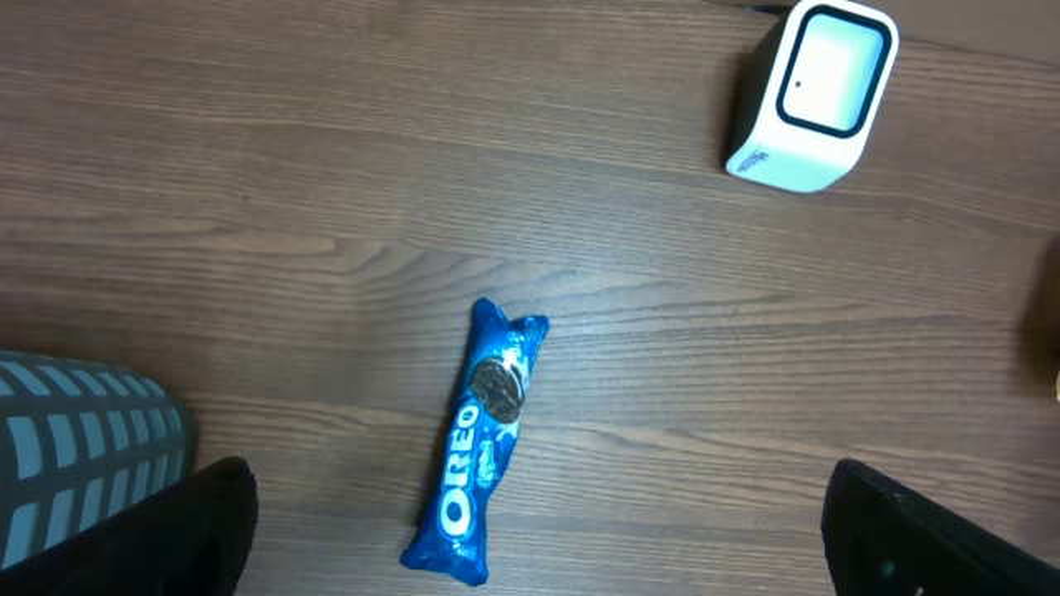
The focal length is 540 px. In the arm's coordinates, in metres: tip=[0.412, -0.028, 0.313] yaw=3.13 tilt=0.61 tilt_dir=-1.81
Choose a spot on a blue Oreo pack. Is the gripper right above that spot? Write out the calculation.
Blue Oreo pack: pixel (448, 548)
Spot straight below the gripper: (466, 400)
Gap right in the image ≈ -0.010 m
Gap up in the image ≈ -0.097 m
Image right, in the arm's axes = (cos(yaw), sin(yaw)) = (cos(3.13), sin(3.13)) = (-1.000, 0.012)
Image up, in the arm's axes = (-sin(yaw), cos(yaw)) = (-0.012, -1.000)
Move = gap right × image right + gap up × image up = -0.010 × (-1.000, 0.012) + (-0.097) × (-0.012, -1.000) = (0.011, 0.097) m
Goal = tip + move = (0.412, -0.028) + (0.011, 0.097) = (0.423, 0.069) m
Length of the move = √(0.011² + 0.097²) = 0.098 m
Lined up (within 0.02 m)? 0.098 ≥ 0.02, so no
